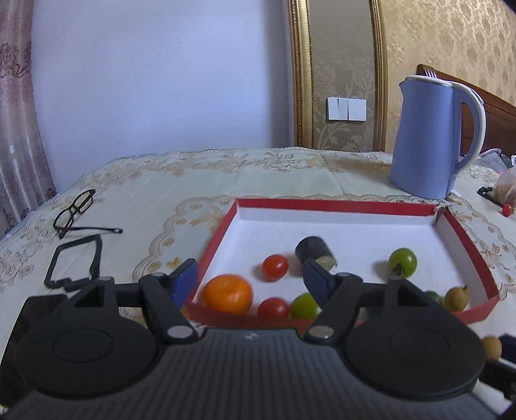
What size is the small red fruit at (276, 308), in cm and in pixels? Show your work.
Real span ~ 2.6 cm
Endpoints: (258, 306), (289, 310)
Span in the image = sqrt((289 - 258)**2 + (310 - 306)**2) = 31 px
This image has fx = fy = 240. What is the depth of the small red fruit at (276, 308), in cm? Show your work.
Depth = focal length * real span / span in the image = 240 * 2.6 / 31 = 20.1 cm
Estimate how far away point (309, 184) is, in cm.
46.1
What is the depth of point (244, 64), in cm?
84.5
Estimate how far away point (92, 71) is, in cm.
76.7
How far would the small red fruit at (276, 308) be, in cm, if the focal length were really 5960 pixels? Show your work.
Depth = focal length * real span / span in the image = 5960 * 2.6 / 31 = 499.9 cm
